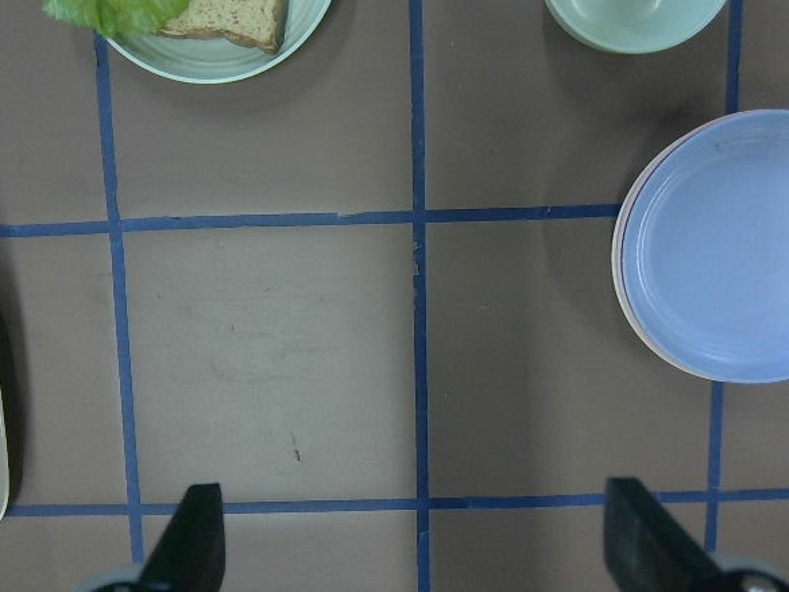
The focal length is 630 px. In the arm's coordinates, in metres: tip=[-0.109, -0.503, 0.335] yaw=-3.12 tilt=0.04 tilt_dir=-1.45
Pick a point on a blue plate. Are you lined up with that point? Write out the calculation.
Blue plate: pixel (706, 228)
Where the gripper would land: (381, 310)
Offset right in the image ~ 0.251 m
Offset up in the image ~ 0.062 m
Image right, in the arm's axes = (cos(yaw), sin(yaw)) = (cos(-3.12), sin(-3.12)) = (-1.000, -0.022)
Image up, in the arm's axes = (-sin(yaw), cos(yaw)) = (0.022, -1.000)
Move = offset right * image right + offset up * image up = 0.251 * (-1.000, -0.022) + 0.062 * (0.022, -1.000) = (-0.250, -0.068) m
Goal = tip + move = (-0.109, -0.503) + (-0.250, -0.068) = (-0.359, -0.571) m
Length of the move = sqrt((-0.250)**2 + (-0.068)**2) = 0.259 m
Lined up (within 0.02 m)? 0.259 >= 0.02, so no
